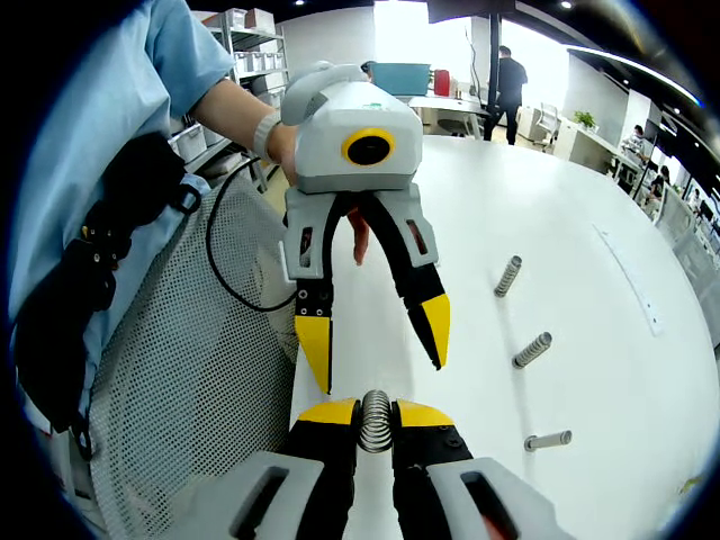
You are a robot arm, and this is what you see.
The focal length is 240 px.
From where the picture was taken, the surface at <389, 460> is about 16.4 cm away.
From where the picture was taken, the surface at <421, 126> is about 10.3 cm away.
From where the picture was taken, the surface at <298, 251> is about 13.9 cm away.
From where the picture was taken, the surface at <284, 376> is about 24.7 cm away.
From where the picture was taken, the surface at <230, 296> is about 21.8 cm away.
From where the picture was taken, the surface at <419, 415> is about 9.0 cm away.
